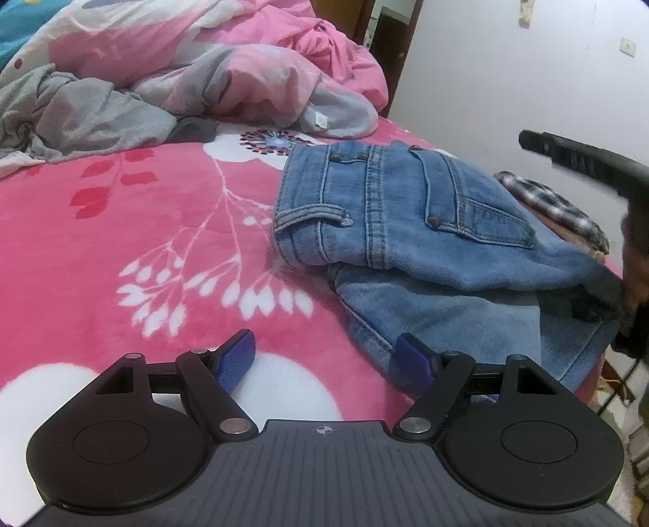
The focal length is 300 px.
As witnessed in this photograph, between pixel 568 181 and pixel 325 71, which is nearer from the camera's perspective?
pixel 325 71

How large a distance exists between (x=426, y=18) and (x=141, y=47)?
1.974m

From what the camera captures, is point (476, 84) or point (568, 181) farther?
point (476, 84)

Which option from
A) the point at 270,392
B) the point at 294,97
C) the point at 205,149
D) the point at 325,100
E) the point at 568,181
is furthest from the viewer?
the point at 568,181

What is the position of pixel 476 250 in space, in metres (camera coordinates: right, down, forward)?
(0.093, -0.010, 0.172)

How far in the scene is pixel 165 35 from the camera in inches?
14.72

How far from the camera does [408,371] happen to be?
0.397ft

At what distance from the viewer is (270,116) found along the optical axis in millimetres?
506

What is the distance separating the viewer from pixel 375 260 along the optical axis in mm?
168

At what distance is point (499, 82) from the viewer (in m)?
1.217

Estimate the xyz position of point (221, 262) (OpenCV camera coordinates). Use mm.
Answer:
(-75, -3, 209)

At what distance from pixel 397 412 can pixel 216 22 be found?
707 millimetres

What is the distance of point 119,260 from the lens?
185 millimetres

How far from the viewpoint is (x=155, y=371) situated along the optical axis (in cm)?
8.7

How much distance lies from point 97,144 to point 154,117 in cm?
10.7

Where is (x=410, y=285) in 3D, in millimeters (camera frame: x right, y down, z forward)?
(48, 11, 170)

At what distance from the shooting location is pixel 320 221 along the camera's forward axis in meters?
0.182

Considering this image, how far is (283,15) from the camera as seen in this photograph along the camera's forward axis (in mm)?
632

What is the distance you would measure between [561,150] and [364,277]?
17.7 cm

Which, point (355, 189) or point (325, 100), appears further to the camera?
point (325, 100)

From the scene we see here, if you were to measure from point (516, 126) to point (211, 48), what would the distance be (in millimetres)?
1441

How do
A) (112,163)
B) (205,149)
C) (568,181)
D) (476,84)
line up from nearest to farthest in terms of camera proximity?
1. (112,163)
2. (205,149)
3. (568,181)
4. (476,84)

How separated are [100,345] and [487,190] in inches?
10.36
